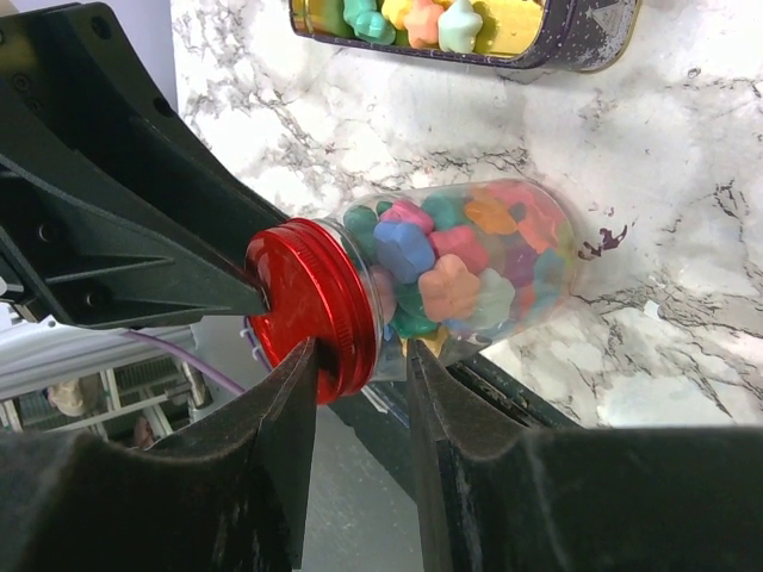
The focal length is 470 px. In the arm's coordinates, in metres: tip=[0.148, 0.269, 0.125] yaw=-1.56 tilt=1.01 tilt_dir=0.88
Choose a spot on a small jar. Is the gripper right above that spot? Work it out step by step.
Small jar: pixel (454, 267)
Where the gripper would land: (366, 350)
Gap right in the picture: about 0.006 m
Gap up in the picture: about 0.023 m
Picture right, in the arm's axes = (cos(yaw), sin(yaw)) = (cos(-1.56), sin(-1.56)) = (0.011, -1.000)
Picture up, in the arm's axes = (-sin(yaw), cos(yaw)) = (1.000, 0.011)
Move = gap right * picture right + gap up * picture up = 0.006 * (0.011, -1.000) + 0.023 * (1.000, 0.011) = (0.023, -0.006) m
New position = tip + move = (0.148, 0.269) + (0.023, -0.006) = (0.171, 0.263) m
Distance to move = sqrt(0.023^2 + (-0.006)^2) = 0.024 m
Lined up (within 0.02 m)? 0.024 >= 0.02, so no
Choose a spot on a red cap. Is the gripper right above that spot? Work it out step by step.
Red cap: pixel (305, 273)
Where the gripper would land: (366, 350)
Gap right in the picture: about -0.010 m
Gap up in the picture: about 0.026 m
Picture right, in the arm's axes = (cos(yaw), sin(yaw)) = (cos(-1.56), sin(-1.56)) = (0.011, -1.000)
Picture up, in the arm's axes = (-sin(yaw), cos(yaw)) = (1.000, 0.011)
Move = gap right * picture right + gap up * picture up = -0.010 * (0.011, -1.000) + 0.026 * (1.000, 0.011) = (0.026, 0.010) m
New position = tip + move = (0.148, 0.269) + (0.026, 0.010) = (0.174, 0.279) m
Distance to move = sqrt(0.026^2 + 0.010^2) = 0.028 m
Lined up (within 0.02 m)? 0.028 >= 0.02, so no
